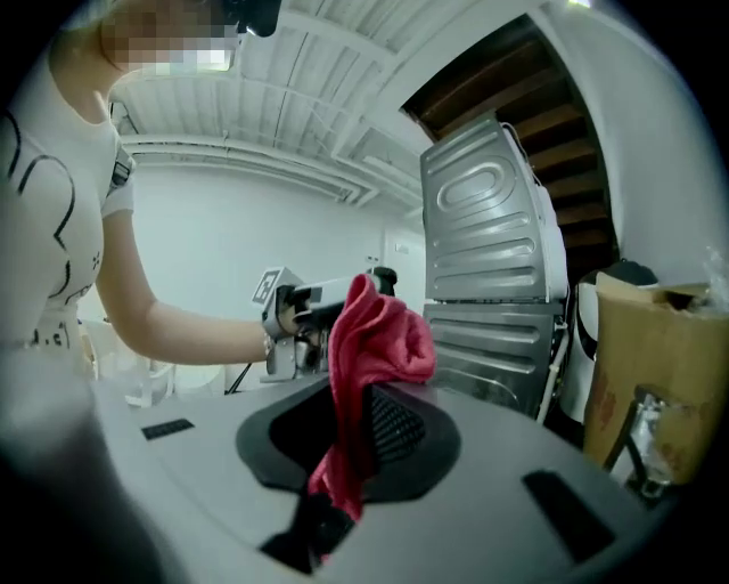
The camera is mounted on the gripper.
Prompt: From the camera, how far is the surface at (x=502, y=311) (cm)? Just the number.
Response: 45

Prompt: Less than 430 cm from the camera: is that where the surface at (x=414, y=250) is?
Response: Yes

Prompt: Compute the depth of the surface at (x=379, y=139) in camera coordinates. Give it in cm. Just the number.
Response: 140

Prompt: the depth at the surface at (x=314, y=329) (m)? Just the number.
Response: 0.21

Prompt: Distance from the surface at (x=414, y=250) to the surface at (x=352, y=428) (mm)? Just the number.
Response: 2963

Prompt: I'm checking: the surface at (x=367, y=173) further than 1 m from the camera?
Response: Yes

